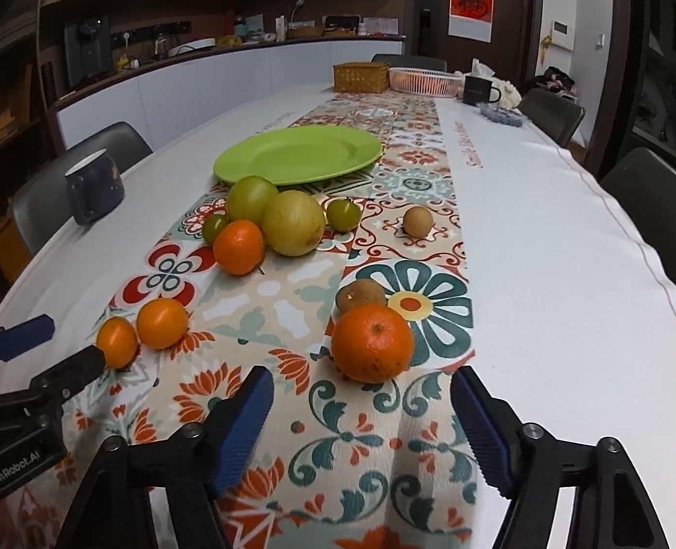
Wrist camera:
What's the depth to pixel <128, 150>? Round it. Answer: Roughly 51 cm.
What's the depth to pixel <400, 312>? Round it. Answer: Roughly 19 cm.
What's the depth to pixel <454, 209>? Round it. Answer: Roughly 28 cm.
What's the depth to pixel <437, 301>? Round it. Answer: Roughly 19 cm.
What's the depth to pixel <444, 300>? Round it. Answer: Roughly 19 cm.
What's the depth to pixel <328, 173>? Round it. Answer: Roughly 31 cm.
